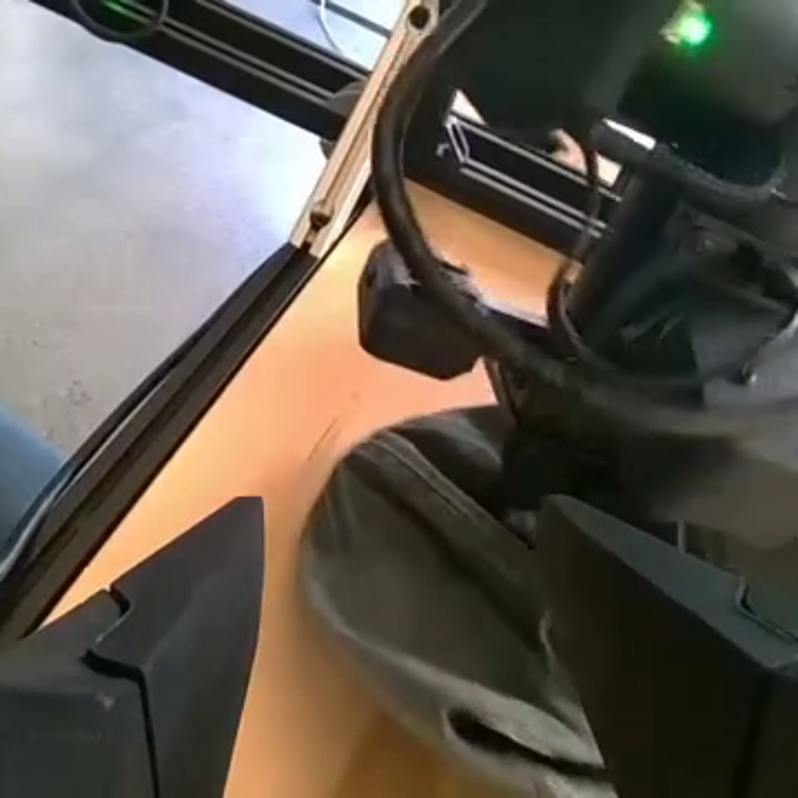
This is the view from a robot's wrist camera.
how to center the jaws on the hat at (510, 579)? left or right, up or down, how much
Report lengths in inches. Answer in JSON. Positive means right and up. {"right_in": 1.9, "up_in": -3.6}
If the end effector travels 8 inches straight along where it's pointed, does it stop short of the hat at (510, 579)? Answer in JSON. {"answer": false}
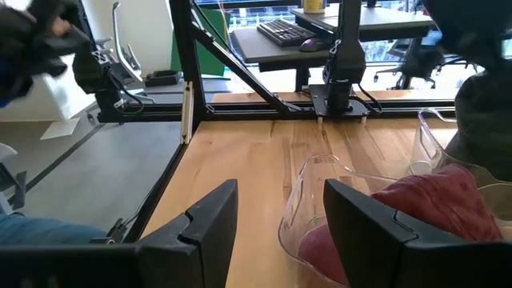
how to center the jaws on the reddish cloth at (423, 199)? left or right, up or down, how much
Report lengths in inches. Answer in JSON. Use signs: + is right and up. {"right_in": 6.0, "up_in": -3.4}
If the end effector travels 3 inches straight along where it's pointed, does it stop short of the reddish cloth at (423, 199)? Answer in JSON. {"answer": true}
